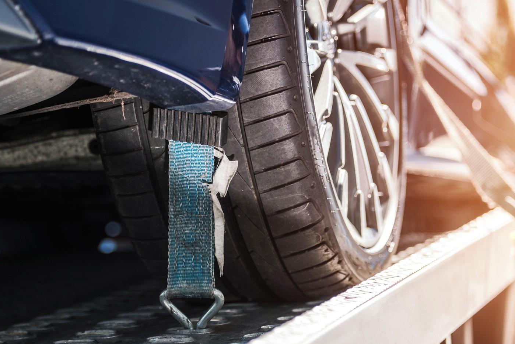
Distance of the metal loop from the lens (m)? Round it. about 0.89 meters
Please report the distance between the lens and the spot at (370, 31). Answer in m. Round it. about 1.12 meters
What distance is the blue ratchet strap seen at (190, 230) from the camera at (m)? Round it. about 0.88 meters
From this vantage point, how far off is the spot at (283, 37) (m)? Round it. about 0.89 meters
